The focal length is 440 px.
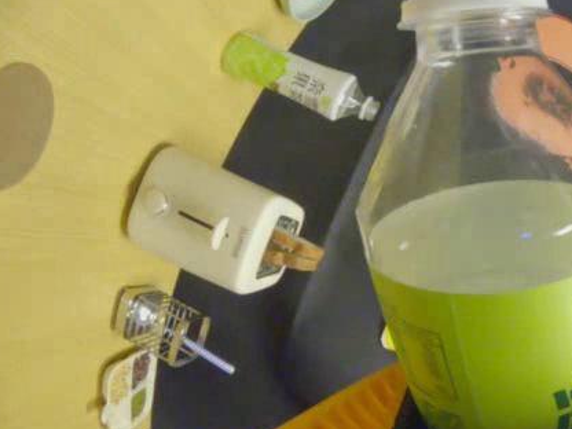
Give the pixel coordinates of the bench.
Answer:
(47, 340)

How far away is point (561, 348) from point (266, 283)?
593 mm

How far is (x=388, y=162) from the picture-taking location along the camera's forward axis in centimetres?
9.2

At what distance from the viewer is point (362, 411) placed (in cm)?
11.4

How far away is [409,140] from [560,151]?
0.102 feet

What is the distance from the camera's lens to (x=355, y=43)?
0.751m

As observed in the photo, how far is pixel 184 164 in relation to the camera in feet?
1.720

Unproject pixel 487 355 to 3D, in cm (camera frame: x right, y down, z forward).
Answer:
(3.8, 3.4, 8.0)

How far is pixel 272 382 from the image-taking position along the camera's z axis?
2.624 feet

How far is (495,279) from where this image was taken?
7.3cm

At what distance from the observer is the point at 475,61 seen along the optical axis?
3.18 inches

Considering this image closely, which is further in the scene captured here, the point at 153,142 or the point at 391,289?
the point at 153,142

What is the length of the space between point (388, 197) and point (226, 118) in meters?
0.643

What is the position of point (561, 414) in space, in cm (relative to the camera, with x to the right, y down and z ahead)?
(5.7, 5.7, 8.0)

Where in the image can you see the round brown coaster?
(6, 127)

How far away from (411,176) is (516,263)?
2.8 centimetres

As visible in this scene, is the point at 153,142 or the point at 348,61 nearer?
the point at 153,142

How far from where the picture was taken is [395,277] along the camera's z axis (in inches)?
3.49

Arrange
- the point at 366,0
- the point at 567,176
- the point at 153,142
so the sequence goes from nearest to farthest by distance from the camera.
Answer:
1. the point at 567,176
2. the point at 153,142
3. the point at 366,0
